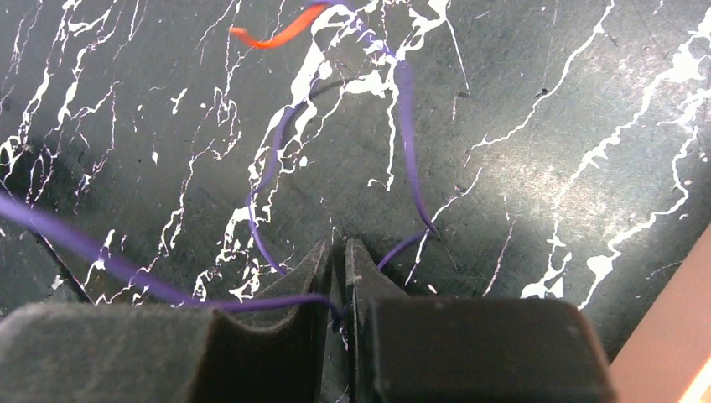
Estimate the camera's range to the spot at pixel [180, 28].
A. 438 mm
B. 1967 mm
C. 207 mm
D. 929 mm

C

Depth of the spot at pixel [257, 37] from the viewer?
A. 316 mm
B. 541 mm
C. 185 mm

C

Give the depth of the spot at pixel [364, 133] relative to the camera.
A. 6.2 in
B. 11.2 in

A

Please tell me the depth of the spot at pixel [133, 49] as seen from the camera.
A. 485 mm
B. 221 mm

B

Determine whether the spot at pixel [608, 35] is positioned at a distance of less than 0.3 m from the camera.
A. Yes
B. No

A

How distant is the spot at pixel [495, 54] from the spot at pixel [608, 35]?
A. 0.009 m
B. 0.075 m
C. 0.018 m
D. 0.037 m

D

